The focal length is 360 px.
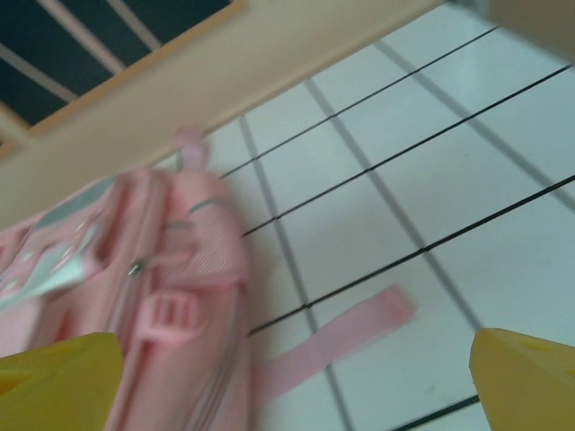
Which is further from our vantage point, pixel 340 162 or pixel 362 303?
pixel 340 162

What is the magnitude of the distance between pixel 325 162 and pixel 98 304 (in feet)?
0.782

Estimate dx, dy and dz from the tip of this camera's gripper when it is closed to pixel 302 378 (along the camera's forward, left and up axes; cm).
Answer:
(15.4, -0.8, -7.7)

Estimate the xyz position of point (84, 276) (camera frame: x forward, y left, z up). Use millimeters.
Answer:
(246, 142, -40)

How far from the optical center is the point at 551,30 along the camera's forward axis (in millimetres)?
344

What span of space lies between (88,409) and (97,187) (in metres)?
0.326

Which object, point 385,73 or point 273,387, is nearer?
point 273,387

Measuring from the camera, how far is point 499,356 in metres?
0.080

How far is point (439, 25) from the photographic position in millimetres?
418

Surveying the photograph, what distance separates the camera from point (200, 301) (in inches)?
9.36

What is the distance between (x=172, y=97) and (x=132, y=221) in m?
0.246

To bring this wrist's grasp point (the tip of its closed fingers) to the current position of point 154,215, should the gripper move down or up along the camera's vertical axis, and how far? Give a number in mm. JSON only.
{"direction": "up", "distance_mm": 37}

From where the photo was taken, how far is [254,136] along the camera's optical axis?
0.440 metres

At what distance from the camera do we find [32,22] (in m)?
0.385

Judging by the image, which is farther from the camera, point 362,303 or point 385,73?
point 385,73

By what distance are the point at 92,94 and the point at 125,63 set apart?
6.1 centimetres

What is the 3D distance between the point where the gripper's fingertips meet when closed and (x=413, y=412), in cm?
16.0

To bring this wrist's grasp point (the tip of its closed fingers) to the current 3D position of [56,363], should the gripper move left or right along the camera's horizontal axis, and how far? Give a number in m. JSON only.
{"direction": "left", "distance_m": 0.050}

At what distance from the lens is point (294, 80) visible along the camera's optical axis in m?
0.482

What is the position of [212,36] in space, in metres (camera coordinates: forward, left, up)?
(0.439, 0.093, 0.228)

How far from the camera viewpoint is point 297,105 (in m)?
0.439

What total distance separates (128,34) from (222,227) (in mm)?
290

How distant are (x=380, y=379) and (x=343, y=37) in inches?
17.07

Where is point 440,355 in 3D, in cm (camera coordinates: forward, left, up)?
(22.2, -9.7, -8.5)

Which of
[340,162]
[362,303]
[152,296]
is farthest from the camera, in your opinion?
[340,162]

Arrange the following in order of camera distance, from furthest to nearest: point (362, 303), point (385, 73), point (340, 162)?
point (385, 73), point (340, 162), point (362, 303)

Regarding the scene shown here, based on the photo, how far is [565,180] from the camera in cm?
25.3
